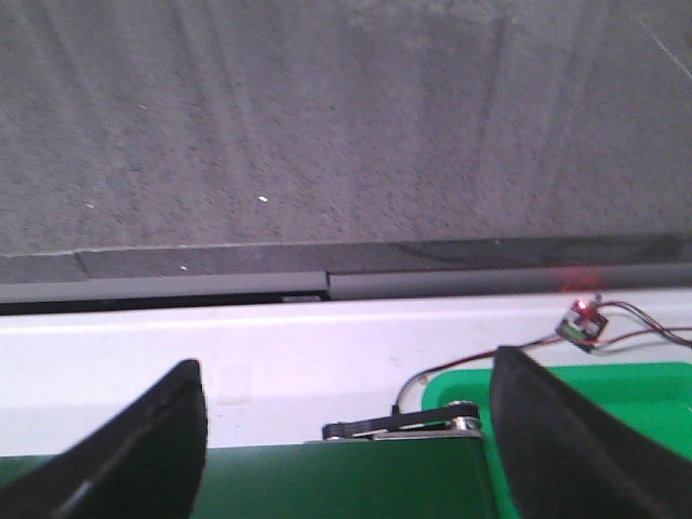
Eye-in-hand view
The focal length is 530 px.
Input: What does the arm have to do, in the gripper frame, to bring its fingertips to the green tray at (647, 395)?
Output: Right 0.254 meters, then down 0.208 meters, then forward 0.288 meters.
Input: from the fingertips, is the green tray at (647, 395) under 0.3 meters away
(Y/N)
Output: N.
